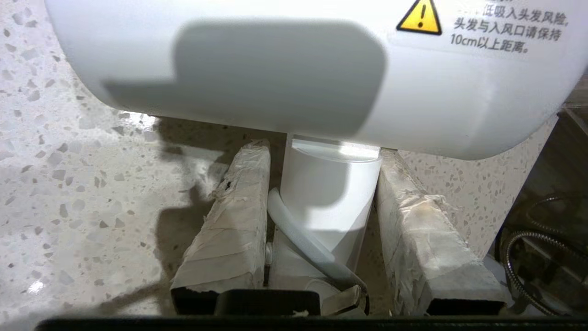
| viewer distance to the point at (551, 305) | 50.3 cm |
